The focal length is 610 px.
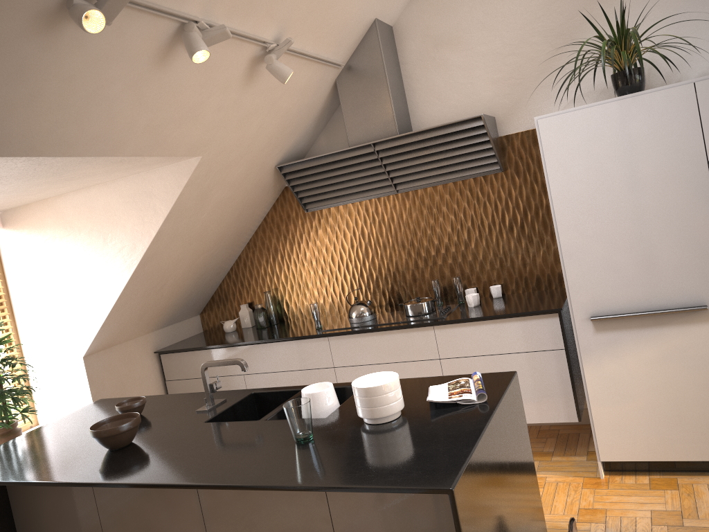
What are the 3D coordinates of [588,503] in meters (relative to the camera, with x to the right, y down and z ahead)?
(1.20, 1.35, 3.14)

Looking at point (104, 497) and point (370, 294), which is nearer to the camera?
point (104, 497)

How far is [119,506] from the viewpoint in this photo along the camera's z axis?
2691mm

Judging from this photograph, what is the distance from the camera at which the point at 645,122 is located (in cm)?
305

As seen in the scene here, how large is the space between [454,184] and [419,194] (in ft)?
0.88

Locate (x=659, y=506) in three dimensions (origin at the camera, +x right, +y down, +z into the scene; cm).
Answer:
(149, 130, 299)

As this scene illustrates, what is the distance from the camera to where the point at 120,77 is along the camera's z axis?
2.65 meters

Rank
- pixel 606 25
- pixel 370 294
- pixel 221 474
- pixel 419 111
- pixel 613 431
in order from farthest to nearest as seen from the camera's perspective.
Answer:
1. pixel 370 294
2. pixel 419 111
3. pixel 606 25
4. pixel 613 431
5. pixel 221 474

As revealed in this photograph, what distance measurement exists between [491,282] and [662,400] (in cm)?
137

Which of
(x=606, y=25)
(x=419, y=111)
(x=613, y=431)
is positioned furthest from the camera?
(x=419, y=111)

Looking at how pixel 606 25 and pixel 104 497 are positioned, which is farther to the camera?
pixel 606 25

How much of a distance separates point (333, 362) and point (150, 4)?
2558 mm

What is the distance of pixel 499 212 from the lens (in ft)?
13.7

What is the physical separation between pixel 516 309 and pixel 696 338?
964 millimetres

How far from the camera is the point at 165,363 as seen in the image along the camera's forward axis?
4.80 metres

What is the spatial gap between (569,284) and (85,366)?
3.22m

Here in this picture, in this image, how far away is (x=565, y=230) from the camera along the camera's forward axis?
10.7 ft

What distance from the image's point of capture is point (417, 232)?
14.6 ft

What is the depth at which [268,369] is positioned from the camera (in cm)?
440

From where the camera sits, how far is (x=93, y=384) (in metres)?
4.27

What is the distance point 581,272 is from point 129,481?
7.80 feet

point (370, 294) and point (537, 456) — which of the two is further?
point (370, 294)

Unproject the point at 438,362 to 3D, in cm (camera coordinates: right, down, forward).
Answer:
(53, 77, 386)
